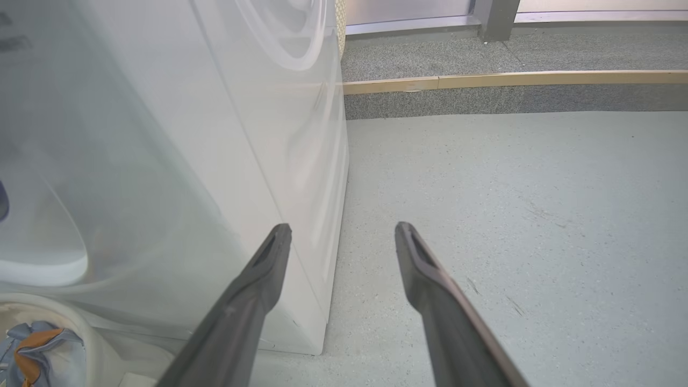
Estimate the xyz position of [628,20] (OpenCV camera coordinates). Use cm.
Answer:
(83.8, -50.2, 71.4)

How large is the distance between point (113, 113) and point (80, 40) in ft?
0.073

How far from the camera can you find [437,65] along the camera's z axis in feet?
2.222

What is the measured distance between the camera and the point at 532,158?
573 millimetres

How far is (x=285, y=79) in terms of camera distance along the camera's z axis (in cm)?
19.9

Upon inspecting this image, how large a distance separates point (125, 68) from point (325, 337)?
0.397 metres

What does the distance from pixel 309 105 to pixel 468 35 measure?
74.3 centimetres

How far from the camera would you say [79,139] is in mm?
90

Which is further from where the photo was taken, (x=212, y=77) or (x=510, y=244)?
(x=510, y=244)

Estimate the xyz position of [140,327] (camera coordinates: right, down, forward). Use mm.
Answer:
(-245, 164, 313)

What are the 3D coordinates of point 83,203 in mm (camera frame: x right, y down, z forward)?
(-122, 6, 121)

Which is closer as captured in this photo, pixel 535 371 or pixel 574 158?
pixel 535 371

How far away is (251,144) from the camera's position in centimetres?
14.8

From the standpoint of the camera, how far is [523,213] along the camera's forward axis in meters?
0.485

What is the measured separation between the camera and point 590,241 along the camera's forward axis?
43.4 centimetres

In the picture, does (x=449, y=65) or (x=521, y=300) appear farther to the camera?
(x=449, y=65)

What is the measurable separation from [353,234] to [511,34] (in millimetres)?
758

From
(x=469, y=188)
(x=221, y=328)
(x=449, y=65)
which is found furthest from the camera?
(x=449, y=65)

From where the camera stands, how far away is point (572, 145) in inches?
23.20

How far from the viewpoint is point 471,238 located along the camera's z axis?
18.23 inches

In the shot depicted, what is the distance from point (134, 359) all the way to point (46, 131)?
28.7 cm

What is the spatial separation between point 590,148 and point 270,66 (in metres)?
0.726

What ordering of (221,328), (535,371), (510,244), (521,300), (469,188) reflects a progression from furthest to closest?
(469,188) → (510,244) → (521,300) → (535,371) → (221,328)
